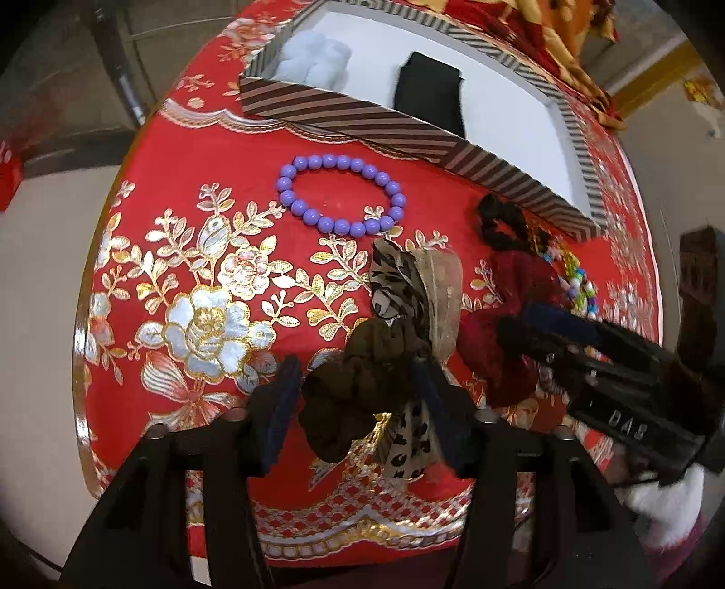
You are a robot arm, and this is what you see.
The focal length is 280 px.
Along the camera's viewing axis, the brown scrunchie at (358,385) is 11.8 centimeters out.
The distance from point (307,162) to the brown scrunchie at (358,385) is 12.9 centimeters.
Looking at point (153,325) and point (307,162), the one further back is point (307,162).
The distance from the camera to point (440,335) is 12.9 centimeters.
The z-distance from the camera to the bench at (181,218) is 13.7 centimeters.
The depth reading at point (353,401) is 11.8 centimeters.
